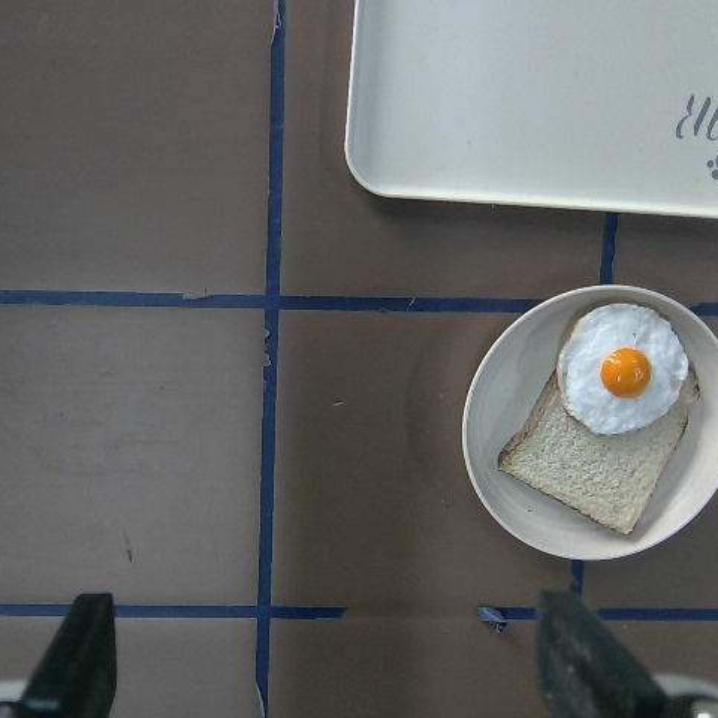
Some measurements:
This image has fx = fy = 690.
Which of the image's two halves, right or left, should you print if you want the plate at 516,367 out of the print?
Left
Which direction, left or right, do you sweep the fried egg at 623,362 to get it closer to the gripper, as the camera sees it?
Left
